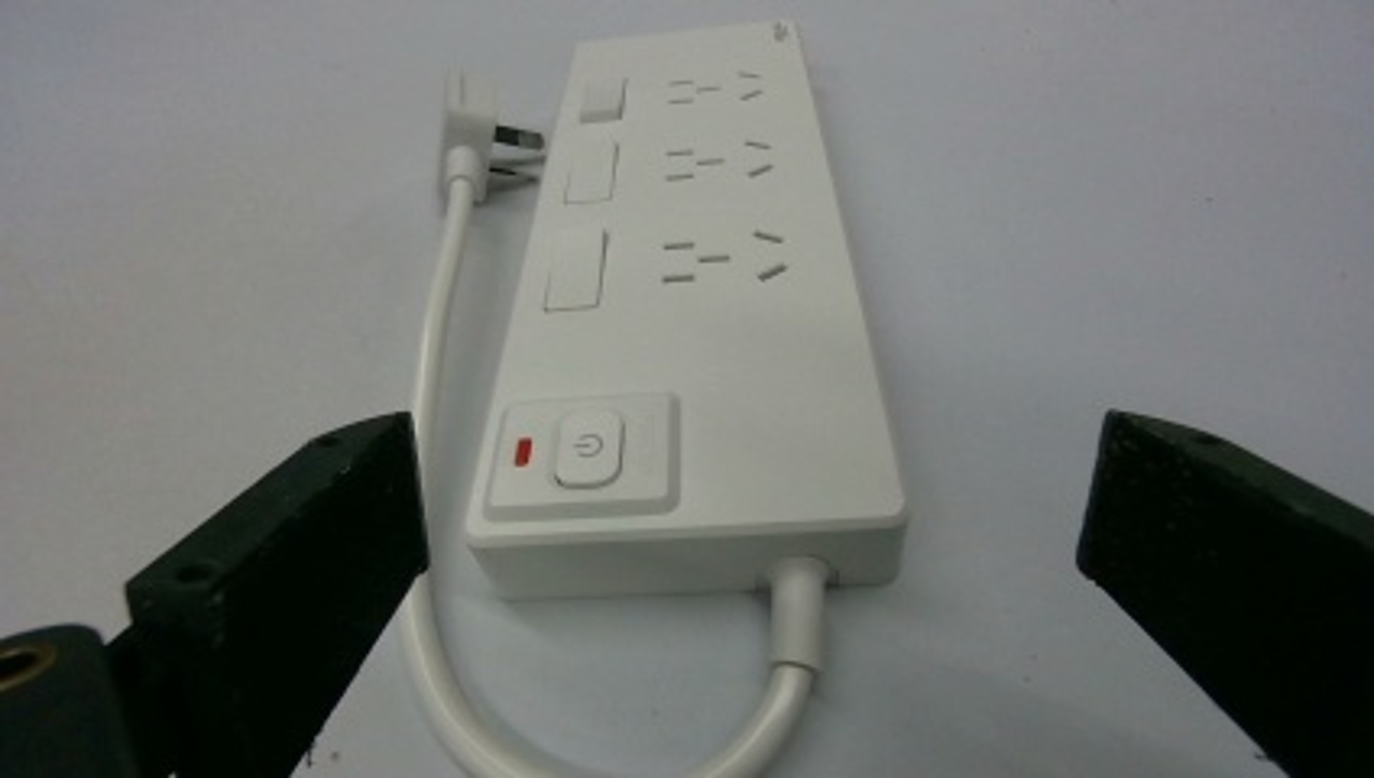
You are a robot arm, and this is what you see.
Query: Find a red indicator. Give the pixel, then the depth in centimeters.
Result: (x=523, y=452), 14 centimeters
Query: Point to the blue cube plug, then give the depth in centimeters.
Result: I can't find the blue cube plug in this picture.
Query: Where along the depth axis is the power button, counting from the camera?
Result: Approximately 14 centimeters.
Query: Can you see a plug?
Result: Yes
